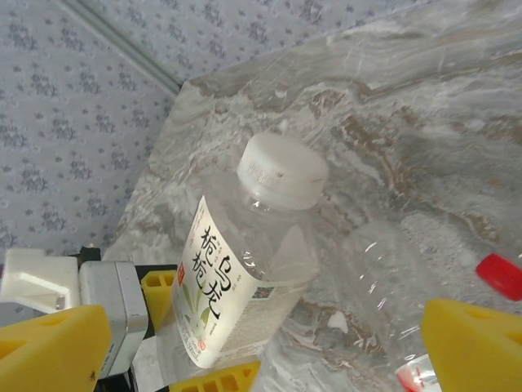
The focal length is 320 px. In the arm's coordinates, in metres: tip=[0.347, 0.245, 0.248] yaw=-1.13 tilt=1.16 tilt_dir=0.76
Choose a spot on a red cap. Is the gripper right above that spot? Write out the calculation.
Red cap: at (500, 275)
Going straight down, the gripper lands at: (417, 367)
Gap right in the picture ~ 0.063 m
Gap up in the picture ~ 0.052 m
Picture right, in the arm's axes = (cos(yaw), sin(yaw)) = (cos(-1.13), sin(-1.13)) = (0.427, -0.904)
Picture up, in the arm's axes = (-sin(yaw), cos(yaw)) = (0.904, 0.427)
Move = gap right * picture right + gap up * picture up = 0.063 * (0.427, -0.904) + 0.052 * (0.904, 0.427) = (0.074, -0.035) m
Target = tip + move = (0.347, 0.245) + (0.074, -0.035) = (0.421, 0.210) m
Length of the move = sqrt(0.074**2 + (-0.035)**2) = 0.082 m
Lined up (within 0.02 m)? 0.082 >= 0.02, so no
